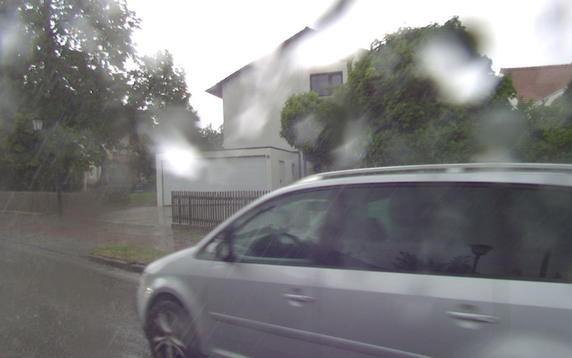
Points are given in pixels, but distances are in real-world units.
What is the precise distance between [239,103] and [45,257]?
62.5 feet

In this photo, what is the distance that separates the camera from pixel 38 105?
2384 centimetres

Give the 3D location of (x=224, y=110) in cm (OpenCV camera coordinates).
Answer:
(-378, -411, 2832)

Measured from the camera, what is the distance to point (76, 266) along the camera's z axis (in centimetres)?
893

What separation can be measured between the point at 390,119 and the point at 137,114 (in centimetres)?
1893

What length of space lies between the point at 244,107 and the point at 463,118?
20.1 m

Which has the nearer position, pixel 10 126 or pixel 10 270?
pixel 10 270

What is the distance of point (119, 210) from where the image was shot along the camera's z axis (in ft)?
72.6

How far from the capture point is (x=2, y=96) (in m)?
22.2

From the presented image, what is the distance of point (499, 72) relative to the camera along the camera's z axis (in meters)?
9.93

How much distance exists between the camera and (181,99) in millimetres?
26178

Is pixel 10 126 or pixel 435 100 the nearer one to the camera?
pixel 435 100

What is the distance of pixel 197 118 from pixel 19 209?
11.1 m

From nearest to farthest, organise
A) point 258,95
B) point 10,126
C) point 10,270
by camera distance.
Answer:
point 10,270
point 10,126
point 258,95

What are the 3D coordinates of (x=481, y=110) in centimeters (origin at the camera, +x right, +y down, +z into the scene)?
(384, -130, 908)

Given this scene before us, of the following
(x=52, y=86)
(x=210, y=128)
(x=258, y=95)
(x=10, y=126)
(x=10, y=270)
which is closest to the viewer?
(x=10, y=270)

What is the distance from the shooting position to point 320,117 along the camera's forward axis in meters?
14.7

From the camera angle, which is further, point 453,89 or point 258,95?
point 258,95

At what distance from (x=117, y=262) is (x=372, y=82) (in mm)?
6232

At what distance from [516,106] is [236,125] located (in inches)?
823

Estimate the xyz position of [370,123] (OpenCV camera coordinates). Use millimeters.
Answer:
(1799, -1147, 9789)

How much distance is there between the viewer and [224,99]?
28.3 meters

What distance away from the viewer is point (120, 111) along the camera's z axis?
26055 millimetres
